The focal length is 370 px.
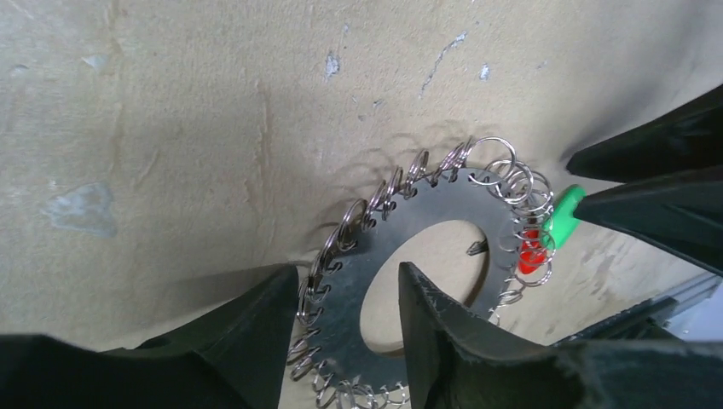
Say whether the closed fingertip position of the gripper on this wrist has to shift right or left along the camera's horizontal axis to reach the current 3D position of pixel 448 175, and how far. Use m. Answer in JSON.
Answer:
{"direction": "right", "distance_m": 0.046}

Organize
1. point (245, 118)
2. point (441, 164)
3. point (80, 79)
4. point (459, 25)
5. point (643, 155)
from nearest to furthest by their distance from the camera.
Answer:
point (80, 79) < point (245, 118) < point (459, 25) < point (441, 164) < point (643, 155)

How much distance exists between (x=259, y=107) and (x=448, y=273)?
0.140 metres

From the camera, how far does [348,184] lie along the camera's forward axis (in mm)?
145

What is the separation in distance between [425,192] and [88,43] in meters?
0.127

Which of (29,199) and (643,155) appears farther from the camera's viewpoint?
(643,155)

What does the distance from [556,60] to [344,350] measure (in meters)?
0.173

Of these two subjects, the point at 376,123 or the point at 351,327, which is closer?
the point at 376,123

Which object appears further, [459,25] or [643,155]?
[643,155]

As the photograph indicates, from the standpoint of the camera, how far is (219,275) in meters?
0.134

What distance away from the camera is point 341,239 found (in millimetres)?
154

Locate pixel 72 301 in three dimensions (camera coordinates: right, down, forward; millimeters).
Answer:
(-91, 29, 112)

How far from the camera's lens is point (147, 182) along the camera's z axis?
0.354ft

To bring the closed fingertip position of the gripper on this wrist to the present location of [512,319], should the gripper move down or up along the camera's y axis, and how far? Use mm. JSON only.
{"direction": "down", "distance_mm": 61}

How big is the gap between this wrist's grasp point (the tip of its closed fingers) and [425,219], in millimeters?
49

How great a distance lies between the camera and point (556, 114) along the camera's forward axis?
191 millimetres

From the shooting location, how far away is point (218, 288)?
137 millimetres

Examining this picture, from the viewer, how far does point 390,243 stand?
17.0cm

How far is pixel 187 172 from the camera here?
0.112m

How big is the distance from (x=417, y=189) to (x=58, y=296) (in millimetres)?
133

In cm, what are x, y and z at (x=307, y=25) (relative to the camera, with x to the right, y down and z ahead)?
(-1.8, -5.5, 11.0)

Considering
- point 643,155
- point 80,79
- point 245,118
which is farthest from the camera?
point 643,155

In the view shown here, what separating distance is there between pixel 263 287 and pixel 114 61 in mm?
71

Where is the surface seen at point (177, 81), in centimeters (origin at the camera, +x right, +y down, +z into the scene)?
(-5.2, -3.5, 10.0)

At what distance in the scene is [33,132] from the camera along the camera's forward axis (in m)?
0.090

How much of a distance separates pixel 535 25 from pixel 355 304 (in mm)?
147

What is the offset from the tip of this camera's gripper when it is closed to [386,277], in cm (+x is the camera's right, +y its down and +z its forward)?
(1.7, 0.9, 3.2)
